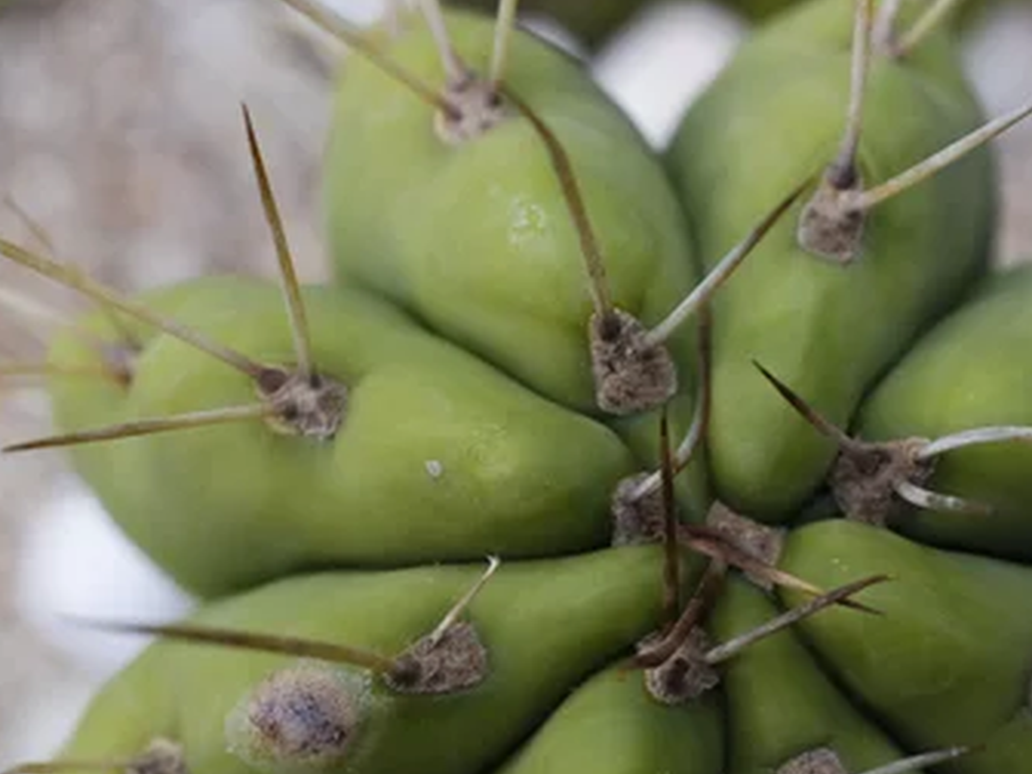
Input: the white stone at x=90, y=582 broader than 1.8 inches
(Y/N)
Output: N
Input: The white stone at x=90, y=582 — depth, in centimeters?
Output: 37.1 centimeters from the camera.
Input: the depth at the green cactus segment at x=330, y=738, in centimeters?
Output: The green cactus segment at x=330, y=738 sits about 20.7 centimeters away.
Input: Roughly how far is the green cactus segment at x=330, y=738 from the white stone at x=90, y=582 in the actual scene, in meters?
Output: roughly 0.174 meters
